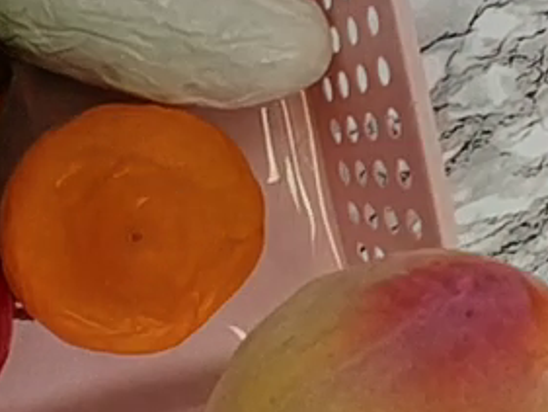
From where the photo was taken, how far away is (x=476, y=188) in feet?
0.874

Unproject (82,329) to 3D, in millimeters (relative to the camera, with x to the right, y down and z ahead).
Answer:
(-55, 35, 181)

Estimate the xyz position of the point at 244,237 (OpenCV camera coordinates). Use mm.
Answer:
(-9, 9, 193)

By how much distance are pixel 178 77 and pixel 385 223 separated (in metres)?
0.078

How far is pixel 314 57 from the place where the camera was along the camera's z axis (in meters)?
0.197

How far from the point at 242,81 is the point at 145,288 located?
0.217ft

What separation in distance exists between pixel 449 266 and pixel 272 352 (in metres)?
0.031

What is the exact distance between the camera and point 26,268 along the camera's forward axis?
0.579 feet

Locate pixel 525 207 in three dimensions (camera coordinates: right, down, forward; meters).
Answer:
(0.109, 0.002, 0.272)

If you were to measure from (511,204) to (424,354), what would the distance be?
0.666ft

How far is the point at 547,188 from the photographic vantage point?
0.897 ft

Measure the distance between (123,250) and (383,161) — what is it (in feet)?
0.264

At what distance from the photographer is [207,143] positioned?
0.190m

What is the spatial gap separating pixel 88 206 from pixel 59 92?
0.067 metres

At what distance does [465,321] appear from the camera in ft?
0.292

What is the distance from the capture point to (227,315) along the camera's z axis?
0.802 feet

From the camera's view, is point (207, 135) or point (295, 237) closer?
point (207, 135)

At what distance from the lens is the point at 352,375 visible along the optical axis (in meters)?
0.089

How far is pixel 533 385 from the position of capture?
8.4 cm
